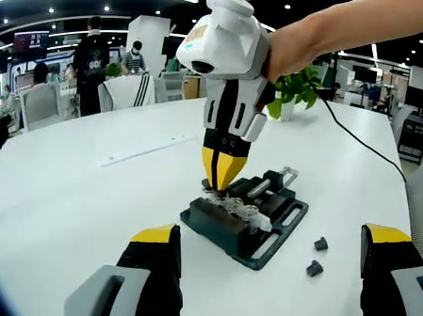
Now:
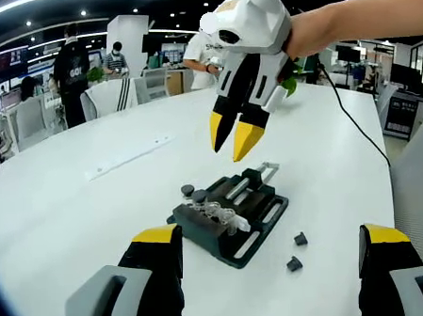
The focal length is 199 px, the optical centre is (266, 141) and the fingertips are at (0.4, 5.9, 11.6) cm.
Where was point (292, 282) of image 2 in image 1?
[312, 287]
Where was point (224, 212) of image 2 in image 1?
[246, 209]
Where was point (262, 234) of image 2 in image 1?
[281, 237]
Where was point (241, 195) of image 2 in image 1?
[261, 196]
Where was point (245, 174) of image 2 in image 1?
[266, 175]
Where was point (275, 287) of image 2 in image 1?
[293, 290]
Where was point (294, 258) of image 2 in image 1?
[315, 262]
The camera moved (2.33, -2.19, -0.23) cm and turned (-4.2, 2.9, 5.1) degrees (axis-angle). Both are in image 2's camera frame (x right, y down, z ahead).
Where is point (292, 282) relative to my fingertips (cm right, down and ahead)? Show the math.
Match in image 1: (312, 287)
Lens distortion: significant, but it mostly cancels in the depth
Without the rotation = (312, 287) rotated by (4.2, -2.9, -5.1) degrees = (311, 260)
Disparity in y = 260 - 282 = -22 px
Pixels from centre = 260 - 141 = 119 px
Depth = (focal length * move down - pixels from centre * move ahead) / disparity = (199 * (-2.19) - 119 * (-0.23)) / (-22) = (-435.81 - (-27.37)) / (-22) = -408.44 / (-22) = 18.6 cm
Right of the camera: about 3.0 cm
Down from the camera: about 16.4 cm
From the fingertips = (right, down, depth) - fingertips = (3.0, 16.4, 18.6) - (0.4, 5.9, 11.6) = (2.6, 10.5, 7.0) cm
Is that point where the fingertips would close? no
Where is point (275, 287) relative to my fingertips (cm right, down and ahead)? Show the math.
Match in image 1: (293, 290)
Lens distortion: significant, but it mostly cancels in the depth
Without the rotation = (293, 290) rotated by (4.2, -2.9, -5.1) degrees = (293, 265)
Disparity in y = 265 - 287 = -22 px
Pixels from centre = 265 - 141 = 124 px
Depth = (focal length * move down - pixels from centre * move ahead) / disparity = (199 * (-2.19) - 124 * (-0.23)) / (-22) = (-435.81 - (-28.52)) / (-22) = -407.29 / (-22) = 18.5 cm
Right of the camera: about 1.0 cm
Down from the camera: about 16.9 cm
From the fingertips = (right, down, depth) - fingertips = (1.0, 16.9, 18.5) - (0.4, 5.9, 11.6) = (0.6, 11.0, 6.9) cm
Is that point where the fingertips would close? no
